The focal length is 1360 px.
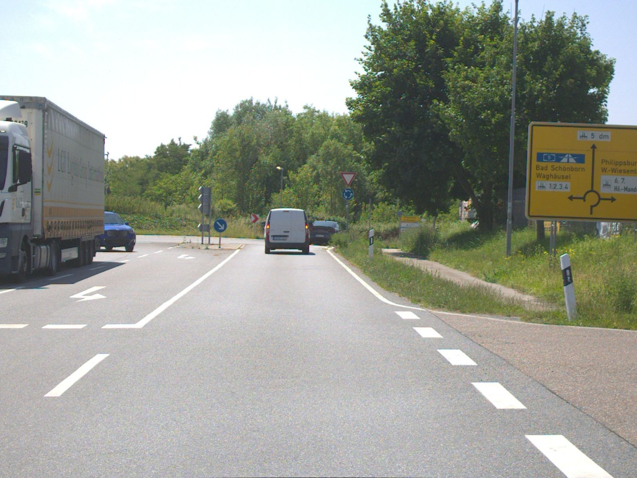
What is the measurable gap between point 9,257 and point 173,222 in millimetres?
49192

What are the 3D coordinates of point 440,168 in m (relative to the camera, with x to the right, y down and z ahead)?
(5.12, -2.92, 57.14)

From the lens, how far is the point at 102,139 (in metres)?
39.1

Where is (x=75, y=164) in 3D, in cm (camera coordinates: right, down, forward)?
(-584, -178, 3280)

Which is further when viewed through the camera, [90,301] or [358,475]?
[90,301]

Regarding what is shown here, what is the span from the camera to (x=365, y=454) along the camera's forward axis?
8547mm

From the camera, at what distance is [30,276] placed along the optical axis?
94.7 ft

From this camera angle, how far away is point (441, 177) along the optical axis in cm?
5700

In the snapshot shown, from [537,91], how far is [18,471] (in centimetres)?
3635

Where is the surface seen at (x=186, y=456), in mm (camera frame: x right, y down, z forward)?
(-828, 1347, 8518)

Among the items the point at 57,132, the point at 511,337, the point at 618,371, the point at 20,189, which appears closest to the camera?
the point at 618,371

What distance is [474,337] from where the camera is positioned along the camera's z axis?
16.5m

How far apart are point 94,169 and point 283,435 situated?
28.6 m

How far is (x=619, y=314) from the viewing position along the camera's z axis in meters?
18.6

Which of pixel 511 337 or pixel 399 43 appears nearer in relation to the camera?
pixel 511 337

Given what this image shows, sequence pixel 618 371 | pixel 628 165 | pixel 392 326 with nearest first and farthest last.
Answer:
pixel 618 371 → pixel 392 326 → pixel 628 165

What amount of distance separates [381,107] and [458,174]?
799cm

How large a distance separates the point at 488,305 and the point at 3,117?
12322 millimetres

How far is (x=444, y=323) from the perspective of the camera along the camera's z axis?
18536 millimetres

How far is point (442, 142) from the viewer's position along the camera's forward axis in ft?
182

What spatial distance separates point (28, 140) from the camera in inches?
1108

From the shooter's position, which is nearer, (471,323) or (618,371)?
(618,371)

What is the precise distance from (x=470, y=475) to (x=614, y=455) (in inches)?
44.0
